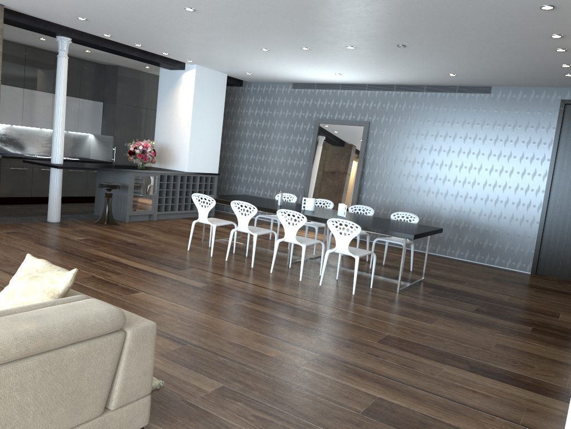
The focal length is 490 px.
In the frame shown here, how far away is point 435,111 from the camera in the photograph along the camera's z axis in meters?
8.84

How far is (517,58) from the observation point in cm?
624

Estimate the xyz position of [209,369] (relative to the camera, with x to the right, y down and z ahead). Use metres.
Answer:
(-0.51, 1.04, 3.31)

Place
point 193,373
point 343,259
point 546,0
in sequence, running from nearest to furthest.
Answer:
point 193,373 < point 546,0 < point 343,259

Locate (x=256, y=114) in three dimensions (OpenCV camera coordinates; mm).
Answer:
(-637, -2221, 10970)

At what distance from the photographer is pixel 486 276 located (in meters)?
7.46

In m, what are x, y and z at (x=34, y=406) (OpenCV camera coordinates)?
(-0.99, 0.76, 1.94)

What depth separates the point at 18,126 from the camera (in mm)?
9864

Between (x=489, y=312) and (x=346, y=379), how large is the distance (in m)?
2.79

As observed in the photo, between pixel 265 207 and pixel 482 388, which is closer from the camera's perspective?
pixel 482 388

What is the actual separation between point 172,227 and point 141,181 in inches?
39.9

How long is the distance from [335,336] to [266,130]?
23.9 ft

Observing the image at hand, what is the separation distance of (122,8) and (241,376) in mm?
4753

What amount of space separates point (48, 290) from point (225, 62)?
7124 mm

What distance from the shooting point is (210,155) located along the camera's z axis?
1020 centimetres

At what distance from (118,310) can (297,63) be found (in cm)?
675

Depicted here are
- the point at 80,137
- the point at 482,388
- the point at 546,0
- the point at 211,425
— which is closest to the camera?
the point at 211,425

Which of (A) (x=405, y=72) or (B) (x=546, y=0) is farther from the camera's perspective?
(A) (x=405, y=72)

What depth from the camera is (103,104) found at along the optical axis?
11.0m

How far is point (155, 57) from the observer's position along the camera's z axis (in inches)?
354

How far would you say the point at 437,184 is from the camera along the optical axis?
8865mm

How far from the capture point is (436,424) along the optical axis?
2.92 m

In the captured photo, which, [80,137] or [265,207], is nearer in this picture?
[265,207]
